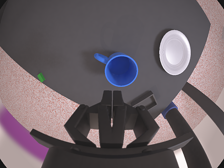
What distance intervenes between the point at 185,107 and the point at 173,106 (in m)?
1.761

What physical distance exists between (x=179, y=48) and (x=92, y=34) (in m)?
0.304

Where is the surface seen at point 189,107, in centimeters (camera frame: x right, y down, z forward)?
(188.9, 58.4, 135.8)

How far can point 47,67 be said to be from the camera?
0.248 metres

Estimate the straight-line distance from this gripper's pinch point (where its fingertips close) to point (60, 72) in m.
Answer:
0.261

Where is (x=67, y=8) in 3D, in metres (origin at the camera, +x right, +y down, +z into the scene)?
(-0.143, -0.245, 0.164)

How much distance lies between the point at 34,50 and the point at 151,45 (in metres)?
0.436

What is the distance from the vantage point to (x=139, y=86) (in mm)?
286

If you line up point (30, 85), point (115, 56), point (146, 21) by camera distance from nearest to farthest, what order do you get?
point (115, 56), point (146, 21), point (30, 85)

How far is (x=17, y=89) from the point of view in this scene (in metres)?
1.119

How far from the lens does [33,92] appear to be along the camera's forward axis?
113.7 centimetres

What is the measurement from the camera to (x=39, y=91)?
1123 millimetres

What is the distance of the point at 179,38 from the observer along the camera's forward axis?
0.195 m

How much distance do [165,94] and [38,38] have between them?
56.1 centimetres

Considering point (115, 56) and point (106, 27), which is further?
point (106, 27)

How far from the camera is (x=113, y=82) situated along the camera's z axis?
19.4 cm

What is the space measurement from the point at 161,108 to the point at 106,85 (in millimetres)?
281

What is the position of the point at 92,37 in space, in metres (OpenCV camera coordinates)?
(-0.058, -0.135, 0.216)

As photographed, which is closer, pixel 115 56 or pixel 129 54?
pixel 115 56

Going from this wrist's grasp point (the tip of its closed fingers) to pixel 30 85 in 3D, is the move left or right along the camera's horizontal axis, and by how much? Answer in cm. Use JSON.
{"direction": "left", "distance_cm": 155.5}

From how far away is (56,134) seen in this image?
1748 mm

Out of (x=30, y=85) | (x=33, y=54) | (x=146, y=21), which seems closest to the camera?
(x=146, y=21)

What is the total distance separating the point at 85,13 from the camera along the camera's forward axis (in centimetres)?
18.0

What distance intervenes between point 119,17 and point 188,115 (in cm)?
265.0

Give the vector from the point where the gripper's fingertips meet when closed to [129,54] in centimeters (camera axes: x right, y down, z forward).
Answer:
(5.2, -10.5, 15.1)

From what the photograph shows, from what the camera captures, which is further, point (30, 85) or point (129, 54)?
point (30, 85)
